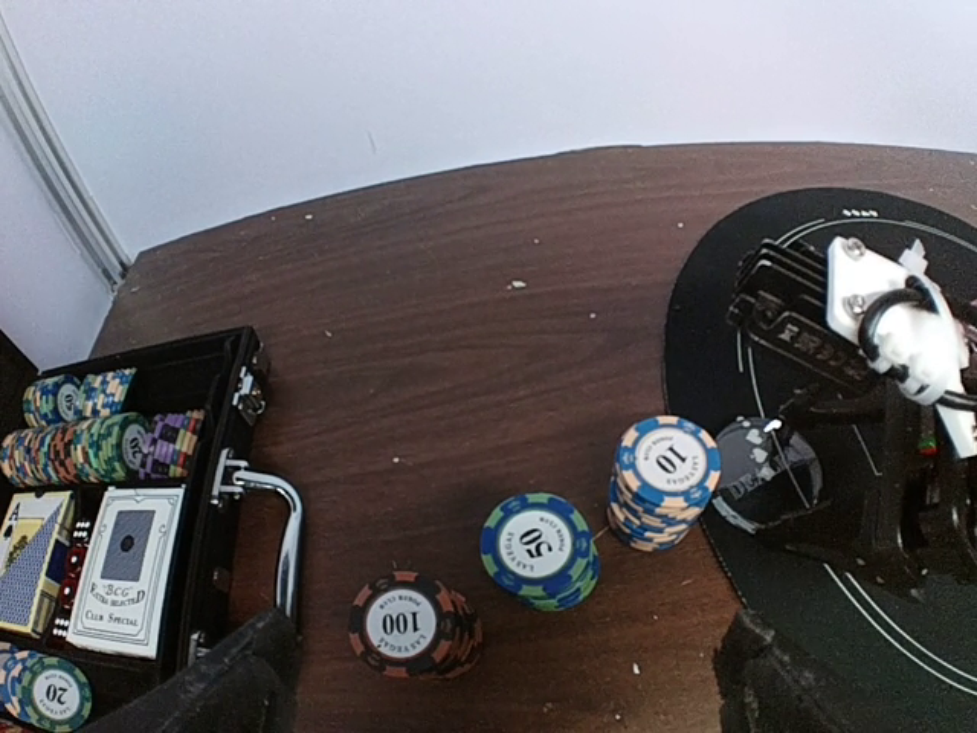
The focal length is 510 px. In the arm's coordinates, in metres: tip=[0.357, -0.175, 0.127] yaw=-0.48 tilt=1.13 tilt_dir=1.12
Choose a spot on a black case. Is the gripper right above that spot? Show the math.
Black case: pixel (229, 382)
Going straight down, the gripper lands at: (526, 698)
Gap right in the image ≈ -0.159 m
Gap up in the image ≈ 0.146 m
Image right, in the arm's axes = (cos(yaw), sin(yaw)) = (cos(-0.48), sin(-0.48)) = (0.887, -0.462)
Image up, in the arm's axes = (-sin(yaw), cos(yaw)) = (0.462, 0.887)
Move = gap right × image right + gap up × image up = -0.159 × (0.887, -0.462) + 0.146 × (0.462, 0.887) = (-0.074, 0.203) m
Target = tip + move = (0.357, -0.175) + (-0.074, 0.203) = (0.283, 0.028) m
Length of the move = √((-0.074)² + 0.203²) = 0.216 m
Lined up (within 0.02 m)? 0.216 ≥ 0.02, so no
